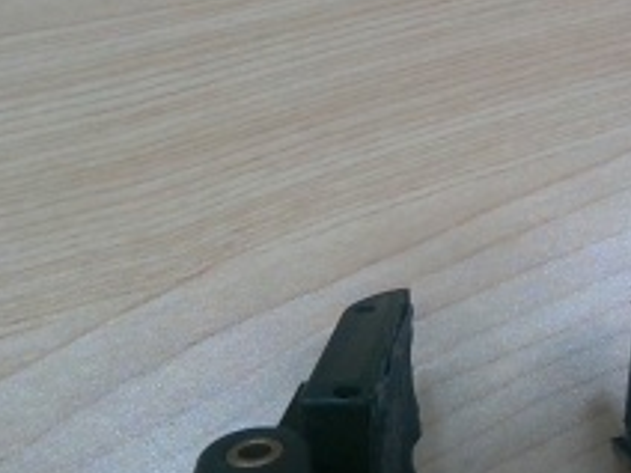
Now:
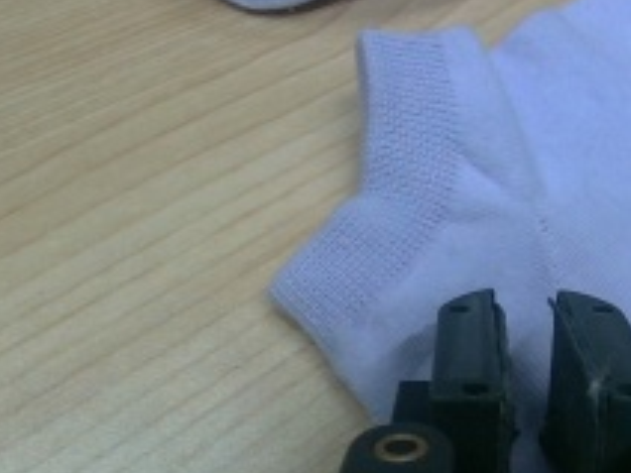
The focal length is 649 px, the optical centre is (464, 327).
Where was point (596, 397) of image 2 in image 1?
on the gripper
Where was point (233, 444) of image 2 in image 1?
out of view
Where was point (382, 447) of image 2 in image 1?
on the gripper
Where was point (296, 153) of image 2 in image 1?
out of view
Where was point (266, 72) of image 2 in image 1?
out of view
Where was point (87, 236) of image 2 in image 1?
out of view
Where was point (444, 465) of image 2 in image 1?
on the gripper
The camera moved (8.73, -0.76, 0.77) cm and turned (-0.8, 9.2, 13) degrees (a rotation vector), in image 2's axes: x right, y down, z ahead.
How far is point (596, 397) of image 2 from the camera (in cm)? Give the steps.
In image 1: it moves with the camera, so can't triangulate
Estimated depth: about 7.3 cm
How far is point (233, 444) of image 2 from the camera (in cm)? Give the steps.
In image 1: out of view, so can't triangulate
Estimated depth: about 10.8 cm
